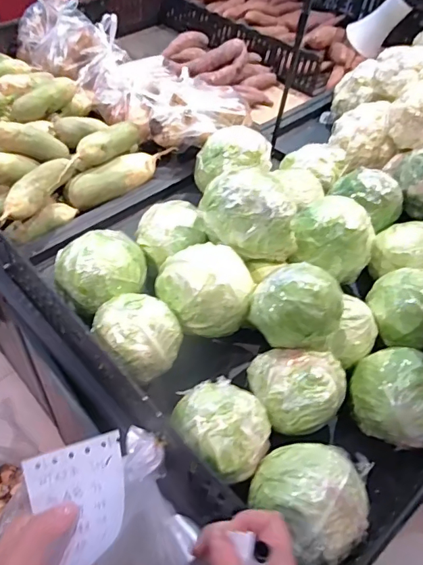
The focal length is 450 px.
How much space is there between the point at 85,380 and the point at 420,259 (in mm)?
640

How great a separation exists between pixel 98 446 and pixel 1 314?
91.8 centimetres

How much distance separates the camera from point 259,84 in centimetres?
144.1

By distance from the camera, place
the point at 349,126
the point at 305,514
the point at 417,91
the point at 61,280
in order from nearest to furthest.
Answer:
the point at 305,514 < the point at 61,280 < the point at 417,91 < the point at 349,126

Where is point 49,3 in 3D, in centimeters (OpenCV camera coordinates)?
(-44.5, -75.5, 124.5)

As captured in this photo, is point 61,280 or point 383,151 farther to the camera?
point 383,151

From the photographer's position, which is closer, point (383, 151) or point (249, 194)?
point (249, 194)

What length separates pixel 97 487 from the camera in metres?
0.31

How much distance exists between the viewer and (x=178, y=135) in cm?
107.6

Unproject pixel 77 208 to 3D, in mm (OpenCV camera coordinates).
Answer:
(-305, -165, 1005)

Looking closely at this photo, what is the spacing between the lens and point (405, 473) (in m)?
0.70

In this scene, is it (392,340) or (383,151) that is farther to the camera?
(383,151)

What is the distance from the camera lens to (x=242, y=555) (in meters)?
0.34

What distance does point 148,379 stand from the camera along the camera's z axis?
68.9 centimetres

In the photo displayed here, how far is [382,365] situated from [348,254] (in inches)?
8.99

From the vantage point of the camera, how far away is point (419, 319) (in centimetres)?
75.6

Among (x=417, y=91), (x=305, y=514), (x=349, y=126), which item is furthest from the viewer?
(x=349, y=126)

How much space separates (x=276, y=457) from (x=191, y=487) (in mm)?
125

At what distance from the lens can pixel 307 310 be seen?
26.14 inches

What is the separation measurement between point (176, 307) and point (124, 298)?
87 millimetres

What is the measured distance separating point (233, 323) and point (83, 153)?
20.83 inches

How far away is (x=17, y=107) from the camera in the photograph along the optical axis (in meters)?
1.03

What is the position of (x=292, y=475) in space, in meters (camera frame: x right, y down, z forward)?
(0.100, 0.243, 0.569)
